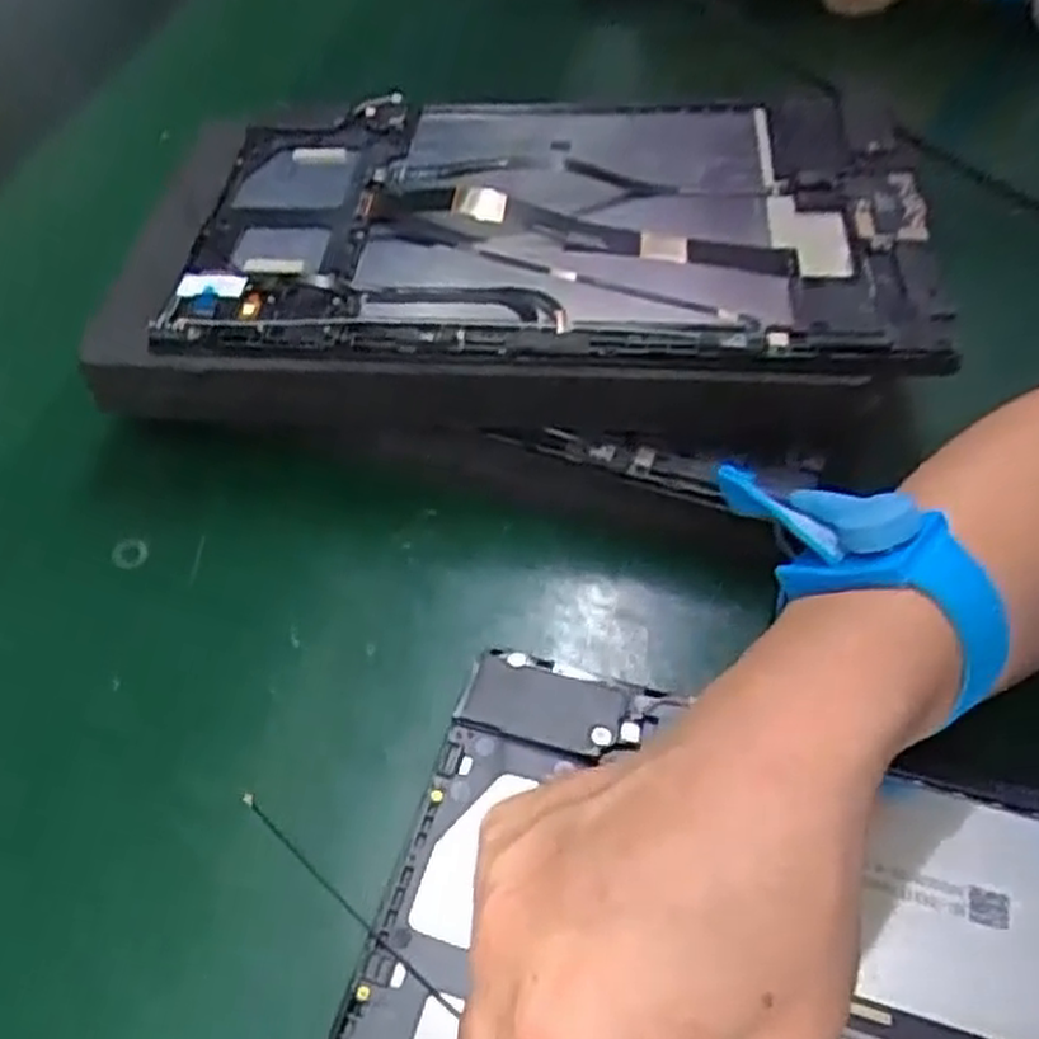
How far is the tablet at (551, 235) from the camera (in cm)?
33.7
